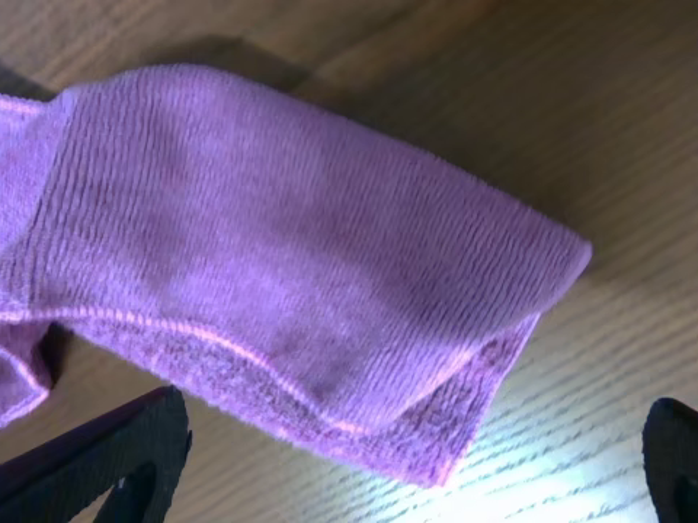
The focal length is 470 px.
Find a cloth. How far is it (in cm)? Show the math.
Pixel: (195, 220)
Edge pixels: (237, 415), (281, 94)
Size in pixels = √((281 - 237)² + (415 - 94)²) = 324 px
Actual size ≈ 11.1 cm
Depth = focal length × actual size / size in pixels = 470 × 11.1 / 324 = 16.1 cm
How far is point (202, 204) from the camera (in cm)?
15.8
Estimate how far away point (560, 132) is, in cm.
15.9
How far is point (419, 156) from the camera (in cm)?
14.7
